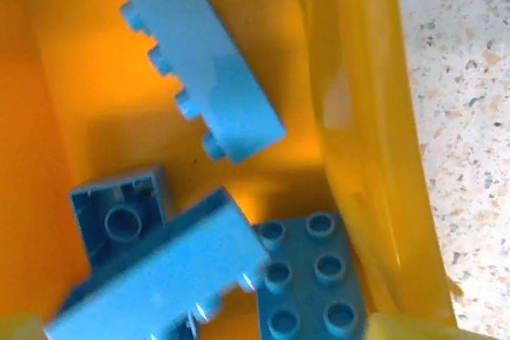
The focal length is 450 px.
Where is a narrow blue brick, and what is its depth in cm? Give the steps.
Position in the image: (177, 273)
Endpoints: (128, 250), (176, 321)
Size in the image = sqrt((176 - 128)^2 + (321 - 250)^2) = 86 px
Actual size: about 2.5 cm
Depth = focal length * actual size / size in the image = 450 * 2.5 / 86 = 13.1 cm
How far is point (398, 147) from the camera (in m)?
0.087
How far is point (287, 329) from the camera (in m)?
0.127
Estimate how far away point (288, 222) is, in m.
0.156
